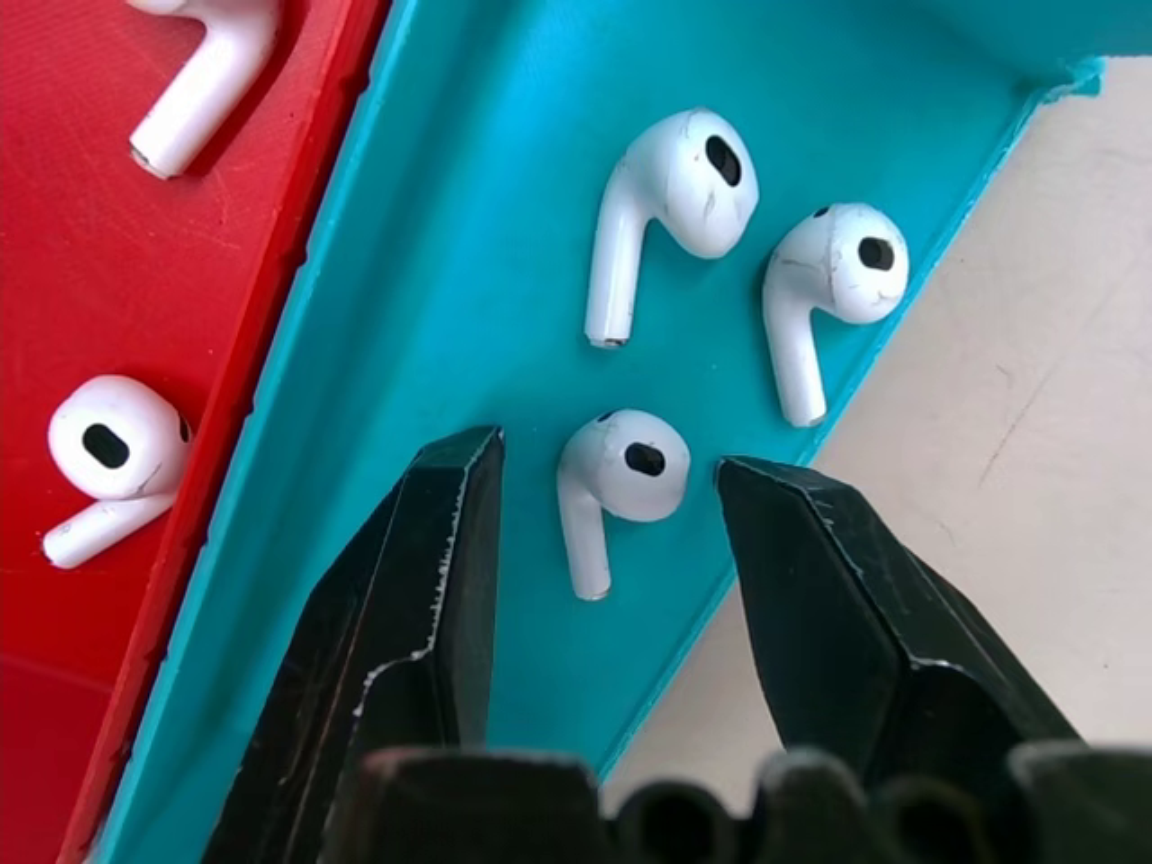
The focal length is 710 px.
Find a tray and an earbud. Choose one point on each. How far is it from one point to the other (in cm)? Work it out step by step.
Tray: at (434, 314), depth ≈ 9.9 cm
Earbud: at (837, 265), depth ≈ 9.0 cm
Gap across the image ≈ 5.3 cm
Depth gap = 9.9 - 9.0 = 0.9 cm
Straight-line distance = √(gap across the image² + depth gap²) = √(5.3² + 0.9²) = 5.4 cm
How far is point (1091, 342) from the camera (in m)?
0.116
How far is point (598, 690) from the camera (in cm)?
12.1
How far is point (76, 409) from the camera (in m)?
0.092
